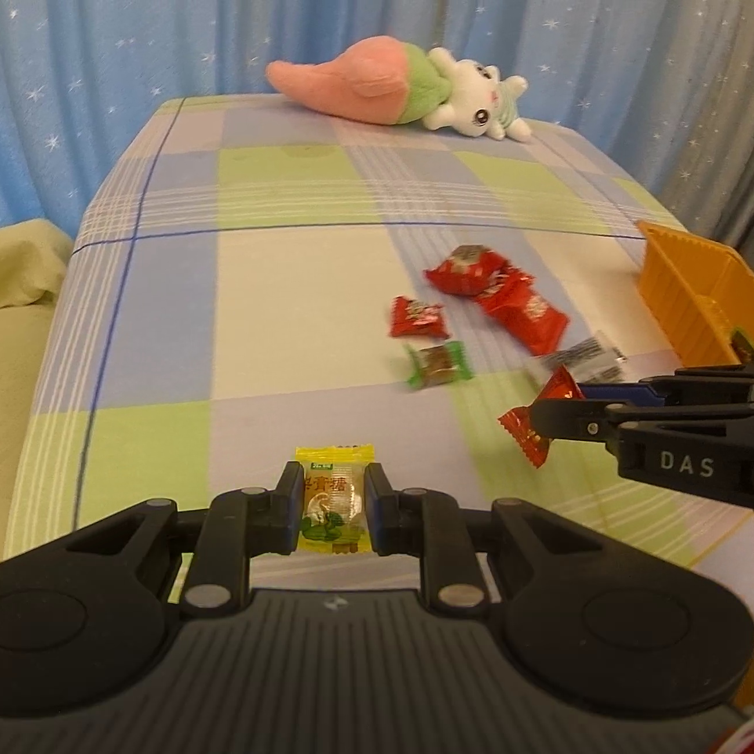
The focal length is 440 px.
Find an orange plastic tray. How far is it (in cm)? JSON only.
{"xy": [705, 312], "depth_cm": 25.4}
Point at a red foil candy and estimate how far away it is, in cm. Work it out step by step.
Position in the image: (412, 318)
Opposite edges: (391, 316), (443, 318)
Apparent size = sqrt((443 - 391)**2 + (318 - 316)**2) = 52 px
True size ~ 3.6 cm
Depth = focal length * true size / apparent size = 440 * 3.6 / 52 = 30.5 cm
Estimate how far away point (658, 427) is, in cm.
11.4
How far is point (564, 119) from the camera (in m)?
0.730
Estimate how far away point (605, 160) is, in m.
0.604
